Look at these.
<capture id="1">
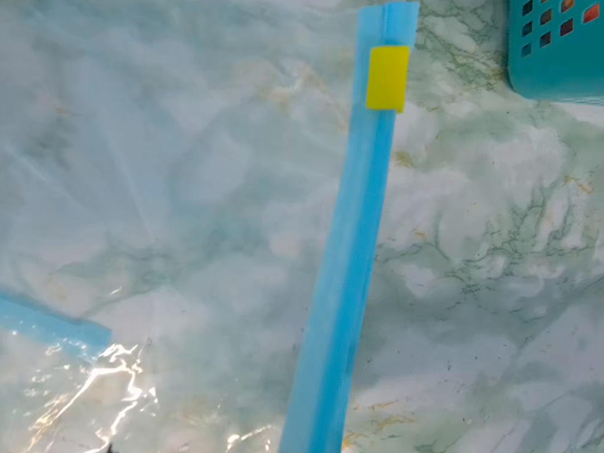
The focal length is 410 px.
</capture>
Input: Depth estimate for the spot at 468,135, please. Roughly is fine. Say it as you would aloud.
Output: Twenty-six centimetres
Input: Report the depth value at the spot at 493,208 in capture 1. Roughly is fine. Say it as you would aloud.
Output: Twenty-six centimetres
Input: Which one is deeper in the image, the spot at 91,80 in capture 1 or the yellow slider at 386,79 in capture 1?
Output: The spot at 91,80 in capture 1
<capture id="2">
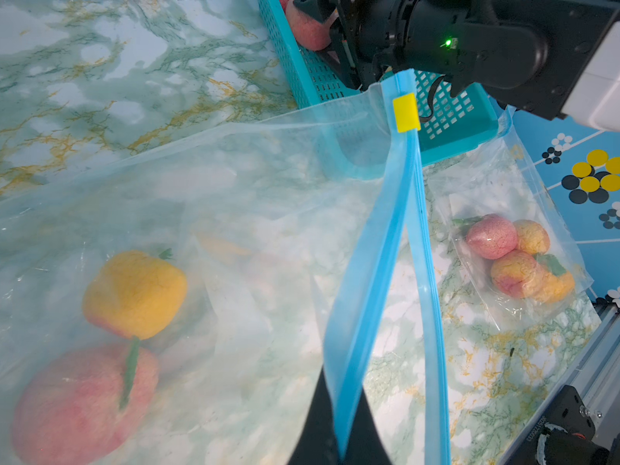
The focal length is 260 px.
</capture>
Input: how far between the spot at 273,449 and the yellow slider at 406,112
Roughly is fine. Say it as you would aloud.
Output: Thirty-one centimetres
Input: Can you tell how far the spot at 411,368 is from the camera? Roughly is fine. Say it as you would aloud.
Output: Thirty-three centimetres
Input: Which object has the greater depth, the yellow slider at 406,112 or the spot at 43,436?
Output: The spot at 43,436
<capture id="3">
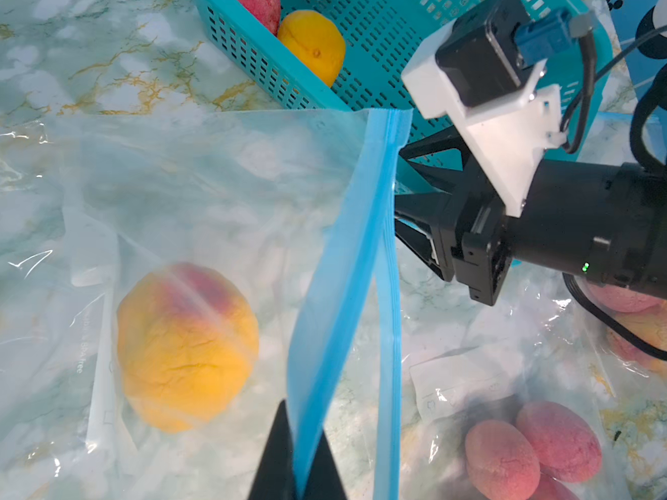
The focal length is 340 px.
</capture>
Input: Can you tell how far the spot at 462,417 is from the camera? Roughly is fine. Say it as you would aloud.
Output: Thirty-eight centimetres
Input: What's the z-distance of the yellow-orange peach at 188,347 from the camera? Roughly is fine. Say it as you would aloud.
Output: Nineteen centimetres
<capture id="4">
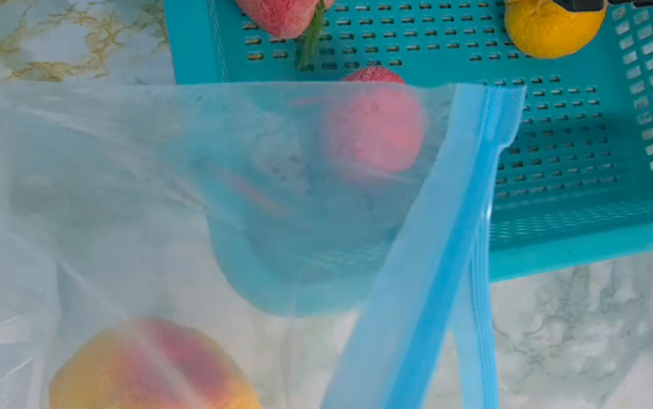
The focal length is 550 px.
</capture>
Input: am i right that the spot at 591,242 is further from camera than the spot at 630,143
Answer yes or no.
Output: No
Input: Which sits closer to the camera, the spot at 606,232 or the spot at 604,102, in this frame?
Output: The spot at 606,232
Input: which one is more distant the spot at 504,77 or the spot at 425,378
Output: The spot at 504,77
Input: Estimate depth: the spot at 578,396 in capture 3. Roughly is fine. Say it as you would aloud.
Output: Forty-four centimetres
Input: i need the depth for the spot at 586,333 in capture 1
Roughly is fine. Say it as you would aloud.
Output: Thirty centimetres
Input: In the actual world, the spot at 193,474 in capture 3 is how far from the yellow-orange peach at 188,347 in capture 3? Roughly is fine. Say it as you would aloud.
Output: Fourteen centimetres
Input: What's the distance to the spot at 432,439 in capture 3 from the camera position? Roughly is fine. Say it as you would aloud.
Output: Thirty-six centimetres
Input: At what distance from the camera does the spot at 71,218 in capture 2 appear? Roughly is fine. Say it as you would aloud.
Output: Twenty-eight centimetres
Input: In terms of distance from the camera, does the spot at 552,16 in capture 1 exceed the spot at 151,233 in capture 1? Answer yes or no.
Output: Yes
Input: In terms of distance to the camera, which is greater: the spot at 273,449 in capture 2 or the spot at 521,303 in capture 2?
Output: The spot at 521,303 in capture 2
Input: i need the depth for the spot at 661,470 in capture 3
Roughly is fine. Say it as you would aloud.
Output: Forty-eight centimetres
